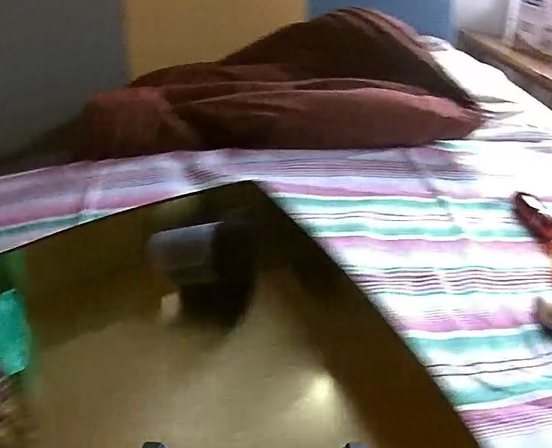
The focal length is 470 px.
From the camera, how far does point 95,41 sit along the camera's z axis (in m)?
0.90

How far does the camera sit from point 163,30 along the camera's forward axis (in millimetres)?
924

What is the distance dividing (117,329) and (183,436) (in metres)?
0.10

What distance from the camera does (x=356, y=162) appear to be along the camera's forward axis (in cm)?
51.8

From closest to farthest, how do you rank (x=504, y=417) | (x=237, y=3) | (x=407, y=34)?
(x=504, y=417), (x=407, y=34), (x=237, y=3)

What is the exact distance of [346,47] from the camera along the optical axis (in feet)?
2.17

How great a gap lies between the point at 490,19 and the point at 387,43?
3.197ft

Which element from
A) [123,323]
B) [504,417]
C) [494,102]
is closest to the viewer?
[504,417]

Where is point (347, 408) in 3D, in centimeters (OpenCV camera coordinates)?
(4.3, 10.7, 25.8)

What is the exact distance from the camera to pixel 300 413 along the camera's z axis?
0.841 ft

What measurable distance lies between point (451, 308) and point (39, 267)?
0.31 m

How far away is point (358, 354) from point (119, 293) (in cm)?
18.0

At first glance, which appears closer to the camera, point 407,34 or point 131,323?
point 131,323

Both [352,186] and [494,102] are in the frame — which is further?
[494,102]

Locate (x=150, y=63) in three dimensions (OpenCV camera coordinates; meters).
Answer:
(-0.260, -0.354, 0.949)

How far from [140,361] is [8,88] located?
893mm

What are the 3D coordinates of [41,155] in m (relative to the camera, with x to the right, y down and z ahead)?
(-0.517, -0.175, 0.961)

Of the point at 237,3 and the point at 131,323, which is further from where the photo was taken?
the point at 237,3

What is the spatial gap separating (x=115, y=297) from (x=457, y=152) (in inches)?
17.58

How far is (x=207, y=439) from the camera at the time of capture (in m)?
0.24

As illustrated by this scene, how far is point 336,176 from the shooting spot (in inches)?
19.35

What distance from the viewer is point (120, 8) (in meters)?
0.89

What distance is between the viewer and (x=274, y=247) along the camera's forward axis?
36.8 cm
